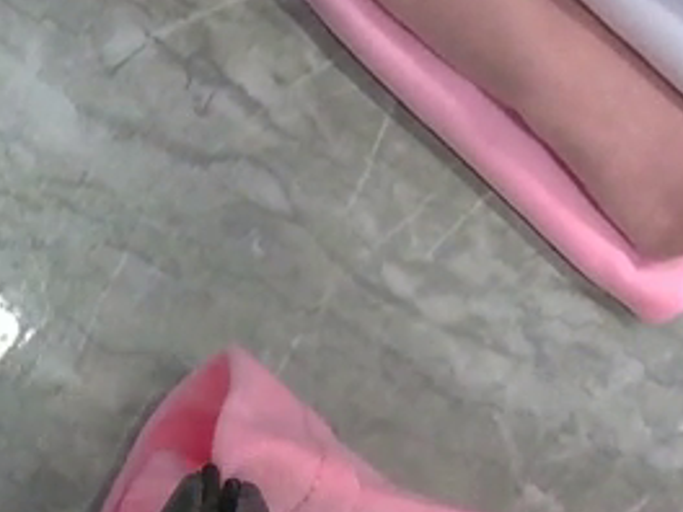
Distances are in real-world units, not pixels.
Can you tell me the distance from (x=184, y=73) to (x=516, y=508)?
131mm

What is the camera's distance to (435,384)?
0.24 m

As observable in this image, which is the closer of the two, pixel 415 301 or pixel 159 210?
pixel 159 210

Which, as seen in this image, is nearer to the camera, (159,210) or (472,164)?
(159,210)

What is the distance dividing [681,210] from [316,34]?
9.0cm

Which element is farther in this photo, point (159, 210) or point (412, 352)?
point (412, 352)

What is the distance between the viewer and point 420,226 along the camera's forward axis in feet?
0.81

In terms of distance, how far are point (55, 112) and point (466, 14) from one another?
0.09 metres

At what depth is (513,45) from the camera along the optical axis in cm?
21.4

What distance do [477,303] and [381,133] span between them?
0.05 m

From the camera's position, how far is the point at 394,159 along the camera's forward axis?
24.6cm

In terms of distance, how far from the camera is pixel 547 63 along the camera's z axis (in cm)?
21.4

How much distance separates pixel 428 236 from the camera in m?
0.25

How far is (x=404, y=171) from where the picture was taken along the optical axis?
24.6 centimetres

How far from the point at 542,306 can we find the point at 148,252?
0.334ft

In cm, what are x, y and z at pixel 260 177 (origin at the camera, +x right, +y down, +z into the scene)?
(-1.8, -1.7, 23.1)

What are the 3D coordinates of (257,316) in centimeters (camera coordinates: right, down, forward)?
(-1.9, 1.4, 22.7)

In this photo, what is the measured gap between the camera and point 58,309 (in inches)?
8.21

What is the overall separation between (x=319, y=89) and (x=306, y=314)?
0.170 feet

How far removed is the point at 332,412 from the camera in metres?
0.23

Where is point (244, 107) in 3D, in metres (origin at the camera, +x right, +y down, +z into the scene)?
(-0.022, -0.033, 0.231)
